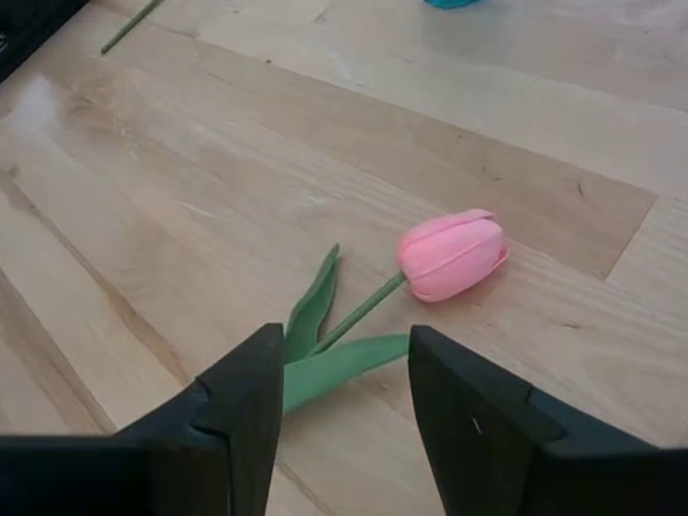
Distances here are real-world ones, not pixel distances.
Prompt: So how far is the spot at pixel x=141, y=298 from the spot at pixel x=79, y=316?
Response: around 45mm

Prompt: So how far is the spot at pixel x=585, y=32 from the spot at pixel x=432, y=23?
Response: around 89mm

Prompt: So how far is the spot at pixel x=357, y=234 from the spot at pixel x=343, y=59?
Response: around 138mm

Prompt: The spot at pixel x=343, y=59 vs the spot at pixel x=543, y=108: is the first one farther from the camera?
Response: yes

